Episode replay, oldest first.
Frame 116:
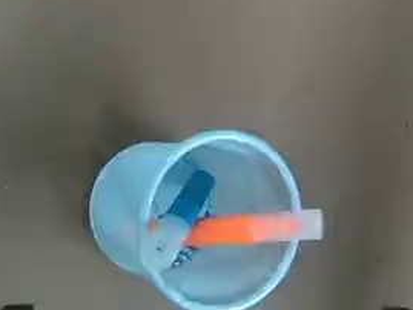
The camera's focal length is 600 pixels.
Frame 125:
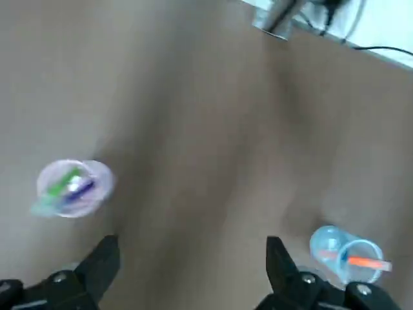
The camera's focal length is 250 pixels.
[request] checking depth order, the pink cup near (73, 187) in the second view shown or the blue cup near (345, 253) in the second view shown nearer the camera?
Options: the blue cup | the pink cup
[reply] the pink cup
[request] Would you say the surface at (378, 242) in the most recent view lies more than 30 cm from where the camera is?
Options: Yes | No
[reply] Yes
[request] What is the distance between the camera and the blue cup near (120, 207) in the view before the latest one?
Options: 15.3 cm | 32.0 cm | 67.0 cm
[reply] 32.0 cm
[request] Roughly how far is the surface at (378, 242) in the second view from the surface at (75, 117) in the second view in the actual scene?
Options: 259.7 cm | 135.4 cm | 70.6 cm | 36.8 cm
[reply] 70.6 cm
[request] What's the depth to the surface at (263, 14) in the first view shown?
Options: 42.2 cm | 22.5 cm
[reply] 42.2 cm
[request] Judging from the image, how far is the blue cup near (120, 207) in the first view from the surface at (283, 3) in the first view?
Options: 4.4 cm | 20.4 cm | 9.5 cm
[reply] 20.4 cm
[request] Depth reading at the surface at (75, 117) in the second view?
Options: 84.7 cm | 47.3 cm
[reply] 47.3 cm
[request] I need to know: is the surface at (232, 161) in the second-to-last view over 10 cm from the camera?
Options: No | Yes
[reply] Yes
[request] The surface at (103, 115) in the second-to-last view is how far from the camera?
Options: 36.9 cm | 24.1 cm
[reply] 36.9 cm
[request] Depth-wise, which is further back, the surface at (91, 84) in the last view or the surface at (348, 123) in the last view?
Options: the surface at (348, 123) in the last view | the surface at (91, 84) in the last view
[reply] the surface at (348, 123) in the last view
